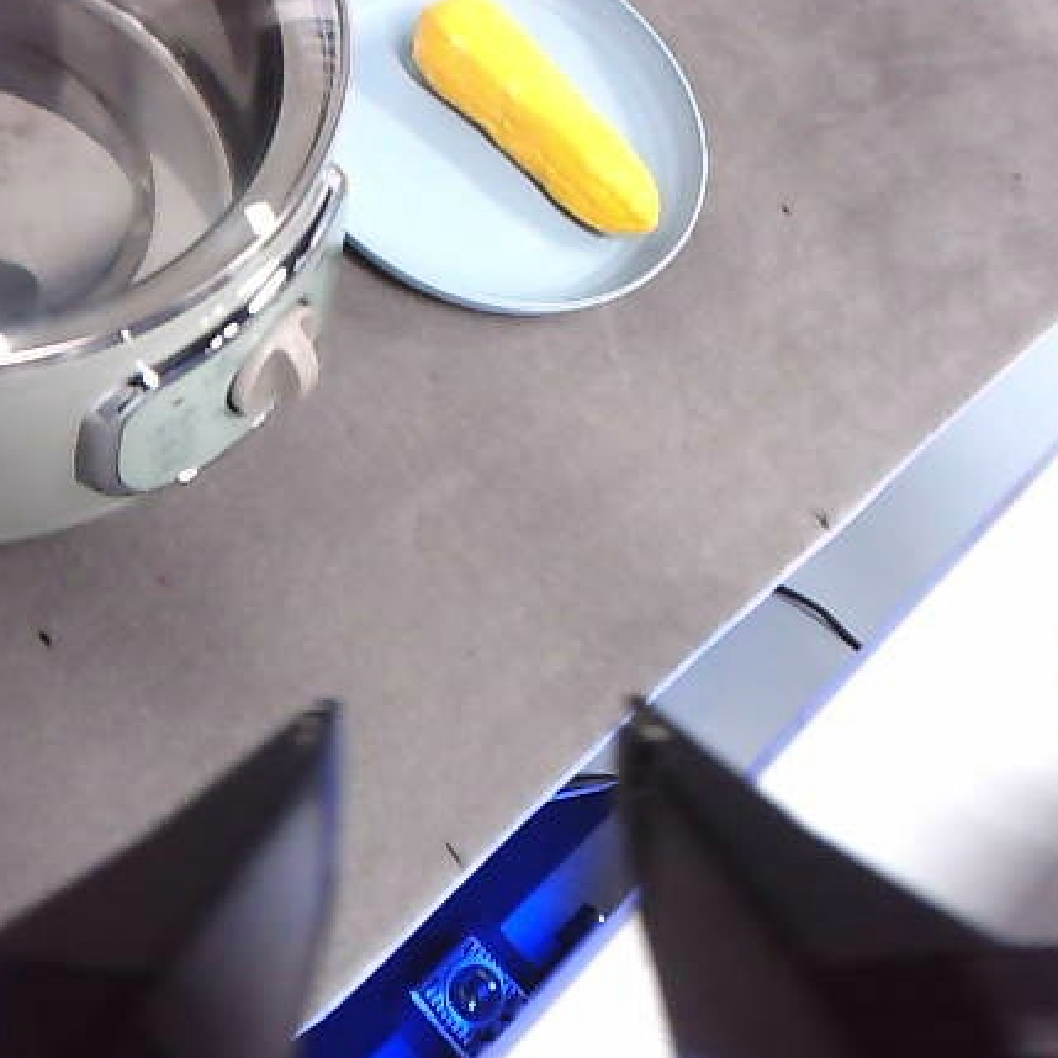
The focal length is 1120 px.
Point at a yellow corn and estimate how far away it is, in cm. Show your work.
Location: (474, 53)
Opposite edges: (425, 10), (656, 221)
Apparent size = sqrt((656 - 425)^2 + (221 - 10)^2) = 313 px
Real size: about 13.3 cm
Depth = focal length * real size / apparent size = 1120 * 13.3 / 313 = 47.6 cm
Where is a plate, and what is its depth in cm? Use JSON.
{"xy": [447, 213], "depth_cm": 47.4}
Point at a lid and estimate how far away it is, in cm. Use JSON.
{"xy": [8, 168], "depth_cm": 39.0}
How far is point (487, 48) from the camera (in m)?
0.47
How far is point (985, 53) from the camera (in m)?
0.62
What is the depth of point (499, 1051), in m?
0.37
